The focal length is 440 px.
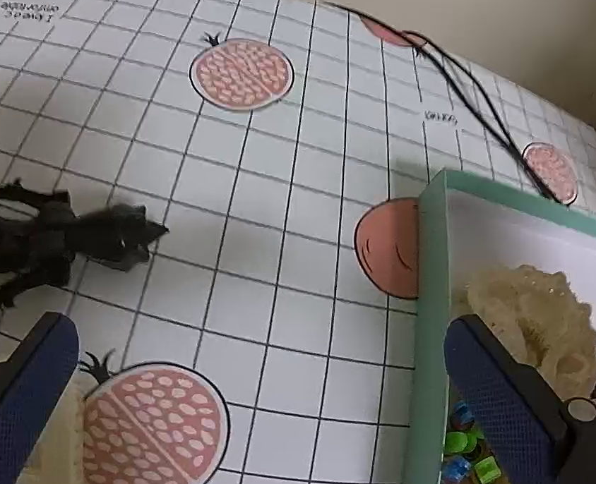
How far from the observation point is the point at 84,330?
0.166 meters

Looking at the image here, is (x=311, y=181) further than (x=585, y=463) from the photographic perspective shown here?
Yes

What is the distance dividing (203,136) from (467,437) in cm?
20.5

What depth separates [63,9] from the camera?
23.7 cm

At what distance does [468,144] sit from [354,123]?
0.093 meters

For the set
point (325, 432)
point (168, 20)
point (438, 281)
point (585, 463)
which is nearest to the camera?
point (585, 463)

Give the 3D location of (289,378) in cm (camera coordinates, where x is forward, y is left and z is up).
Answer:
(18.5, 0.3, -6.0)

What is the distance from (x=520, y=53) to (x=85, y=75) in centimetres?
42.4

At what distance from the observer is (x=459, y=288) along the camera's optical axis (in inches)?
8.38

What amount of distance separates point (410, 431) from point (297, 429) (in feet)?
0.181

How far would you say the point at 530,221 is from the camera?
0.841ft

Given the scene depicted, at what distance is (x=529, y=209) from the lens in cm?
24.9

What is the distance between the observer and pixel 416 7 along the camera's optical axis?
375 mm

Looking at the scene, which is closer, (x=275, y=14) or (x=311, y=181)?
(x=311, y=181)

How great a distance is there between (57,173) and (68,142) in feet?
0.064

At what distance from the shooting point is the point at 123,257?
0.164 metres

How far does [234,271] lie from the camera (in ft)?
0.653

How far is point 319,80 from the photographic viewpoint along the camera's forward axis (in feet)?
0.894

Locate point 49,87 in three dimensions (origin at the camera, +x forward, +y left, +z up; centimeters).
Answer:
(20.8, 14.2, 8.6)

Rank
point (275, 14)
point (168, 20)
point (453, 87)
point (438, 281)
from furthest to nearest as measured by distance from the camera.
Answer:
1. point (453, 87)
2. point (275, 14)
3. point (168, 20)
4. point (438, 281)

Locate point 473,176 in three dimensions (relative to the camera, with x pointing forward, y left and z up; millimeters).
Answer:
(231, -100, 35)

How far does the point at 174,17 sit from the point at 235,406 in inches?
9.79
